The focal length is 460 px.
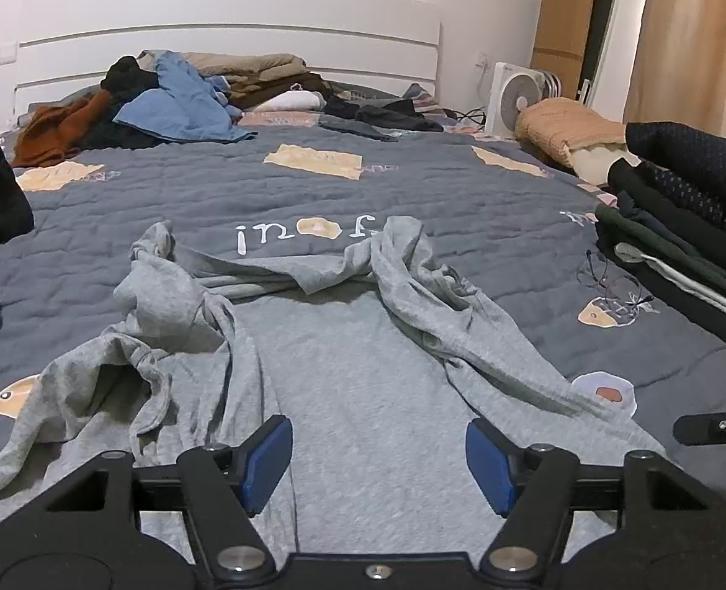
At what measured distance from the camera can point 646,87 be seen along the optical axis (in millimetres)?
1438

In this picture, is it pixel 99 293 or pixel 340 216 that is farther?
pixel 340 216

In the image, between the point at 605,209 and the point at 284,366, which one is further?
the point at 605,209

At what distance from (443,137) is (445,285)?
98.2 centimetres

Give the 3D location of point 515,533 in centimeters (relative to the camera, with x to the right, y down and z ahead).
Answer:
(2.4, 3.8, 6.5)

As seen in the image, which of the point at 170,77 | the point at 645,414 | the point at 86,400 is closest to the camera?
the point at 86,400

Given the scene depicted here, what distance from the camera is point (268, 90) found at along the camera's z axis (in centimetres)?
143.8

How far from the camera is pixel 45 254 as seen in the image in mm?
448

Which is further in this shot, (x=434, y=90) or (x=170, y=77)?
(x=434, y=90)

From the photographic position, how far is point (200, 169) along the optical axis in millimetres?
800

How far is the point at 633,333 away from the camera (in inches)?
17.79

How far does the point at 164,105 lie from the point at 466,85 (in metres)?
1.470

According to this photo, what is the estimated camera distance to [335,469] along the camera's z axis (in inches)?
10.24

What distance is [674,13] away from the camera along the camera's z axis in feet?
3.978

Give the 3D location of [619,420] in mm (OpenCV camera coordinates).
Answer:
(200, 97, 315)

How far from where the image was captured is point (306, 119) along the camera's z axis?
133.0 centimetres

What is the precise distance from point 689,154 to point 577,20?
1608 mm

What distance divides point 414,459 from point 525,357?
170 millimetres

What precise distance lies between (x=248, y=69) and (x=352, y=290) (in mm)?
1225

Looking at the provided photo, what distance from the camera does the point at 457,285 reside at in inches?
17.99

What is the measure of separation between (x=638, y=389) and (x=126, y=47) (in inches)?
71.45

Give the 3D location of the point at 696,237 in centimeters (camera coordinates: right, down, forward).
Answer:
(44.1, -8.2, 50.0)

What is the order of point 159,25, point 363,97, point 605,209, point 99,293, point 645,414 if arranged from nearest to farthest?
point 645,414, point 99,293, point 605,209, point 159,25, point 363,97
